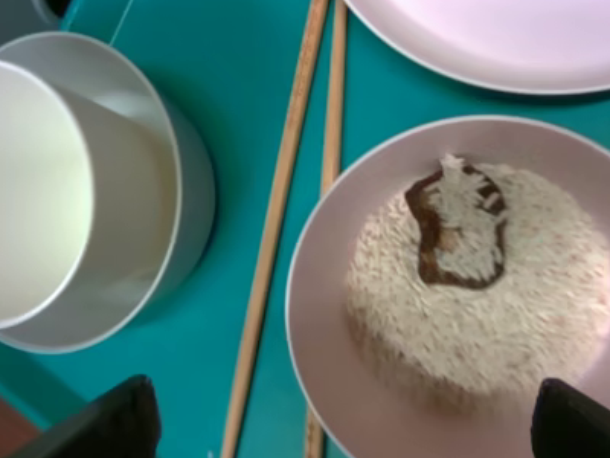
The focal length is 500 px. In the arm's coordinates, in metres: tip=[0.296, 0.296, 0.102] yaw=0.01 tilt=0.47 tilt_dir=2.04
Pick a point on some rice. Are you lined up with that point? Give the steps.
Rice: at (461, 345)
Going straight down, the gripper lands at: (399, 315)
Offset right in the image ≈ 0.022 m
Offset up in the image ≈ -0.010 m
Image right, in the arm's axes = (cos(yaw), sin(yaw)) = (cos(0.01), sin(0.01)) = (1.000, 0.010)
Image up, in the arm's axes = (-sin(yaw), cos(yaw)) = (-0.010, 1.000)
Move = offset right · image right + offset up · image up = 0.022 · (1.000, 0.010) + (-0.010) · (-0.010, 1.000) = (0.022, -0.010) m
Target = tip + move = (0.296, 0.296) + (0.022, -0.010) = (0.318, 0.286) m
Length of the move = √(0.022² + (-0.010)²) = 0.024 m
Lined up (within 0.02 m)? 0.024 ≥ 0.02, so no
